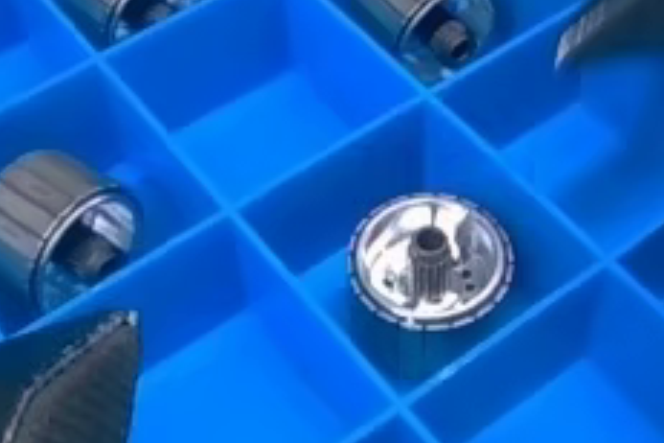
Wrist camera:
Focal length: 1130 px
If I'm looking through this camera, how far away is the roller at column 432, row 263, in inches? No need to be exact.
That's 9 inches.

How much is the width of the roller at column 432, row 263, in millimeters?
35 millimeters

